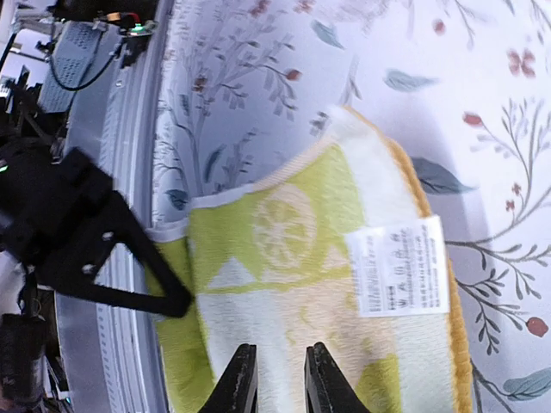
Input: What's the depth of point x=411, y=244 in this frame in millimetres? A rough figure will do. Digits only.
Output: 84
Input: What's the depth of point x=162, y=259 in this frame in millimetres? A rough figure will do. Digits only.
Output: 159
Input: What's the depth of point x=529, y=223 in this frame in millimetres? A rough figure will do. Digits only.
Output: 78
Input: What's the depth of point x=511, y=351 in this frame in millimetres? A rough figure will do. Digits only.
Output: 74
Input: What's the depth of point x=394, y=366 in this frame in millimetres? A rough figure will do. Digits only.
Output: 84
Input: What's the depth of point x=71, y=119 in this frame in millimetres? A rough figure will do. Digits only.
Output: 630
